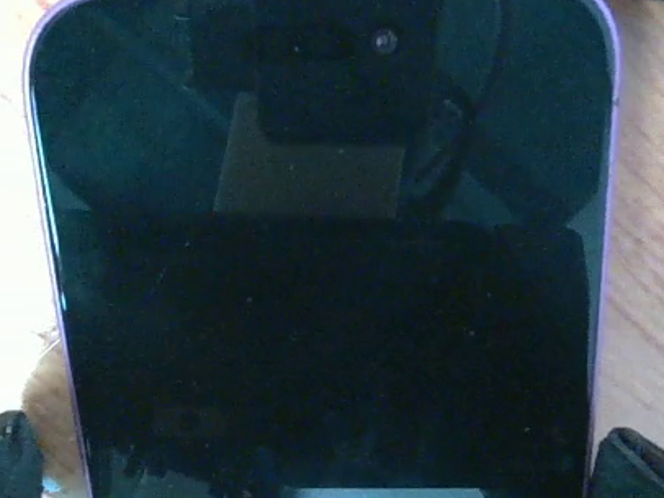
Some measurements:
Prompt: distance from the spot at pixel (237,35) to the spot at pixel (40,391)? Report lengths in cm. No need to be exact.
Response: roughly 6cm

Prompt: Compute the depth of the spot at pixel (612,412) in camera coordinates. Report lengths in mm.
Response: roughly 102mm

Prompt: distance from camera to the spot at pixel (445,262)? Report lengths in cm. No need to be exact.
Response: roughly 9cm

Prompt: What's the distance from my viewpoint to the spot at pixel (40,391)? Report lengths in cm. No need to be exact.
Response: roughly 9cm

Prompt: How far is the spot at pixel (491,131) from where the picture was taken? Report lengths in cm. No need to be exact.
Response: roughly 8cm

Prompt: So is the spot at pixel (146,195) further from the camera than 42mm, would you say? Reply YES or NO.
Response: YES

